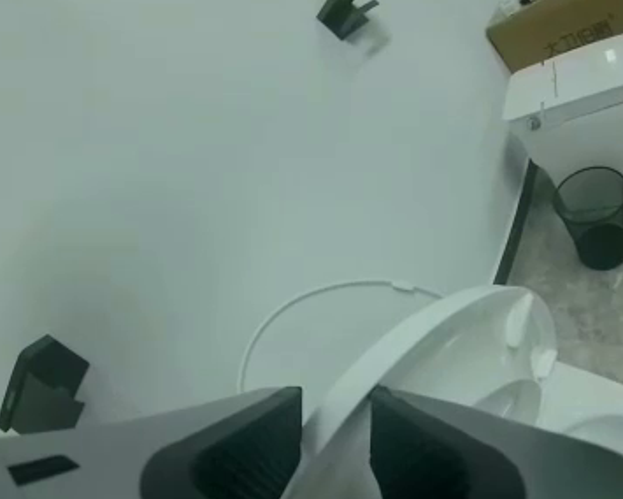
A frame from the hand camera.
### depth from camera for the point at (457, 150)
0.781 meters.

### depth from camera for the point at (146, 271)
0.458 meters.

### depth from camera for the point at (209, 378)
0.494 meters.

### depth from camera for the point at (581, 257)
0.632 meters.

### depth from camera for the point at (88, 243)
0.417 meters.

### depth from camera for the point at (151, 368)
0.452 meters.

